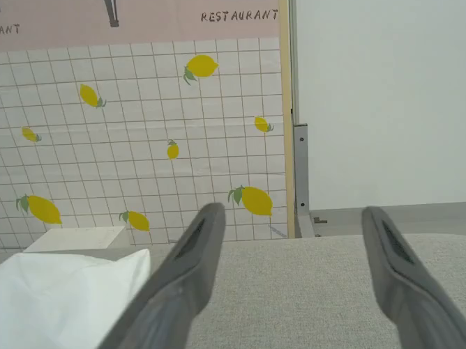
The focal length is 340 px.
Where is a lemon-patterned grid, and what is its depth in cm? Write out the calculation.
Position in the image: (59, 147)
Edges: (54, 48), (62, 227)
Span in pixels = sqrt((62 - 54)^2 + (227 - 48)^2) = 179 px
True span: about 48.2 cm
Distance from the camera = focal length * true span / span in pixels = 340 * 48.2 / 179 = 91.6 cm
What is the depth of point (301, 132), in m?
1.017
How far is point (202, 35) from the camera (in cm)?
78.5
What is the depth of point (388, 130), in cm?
103.9
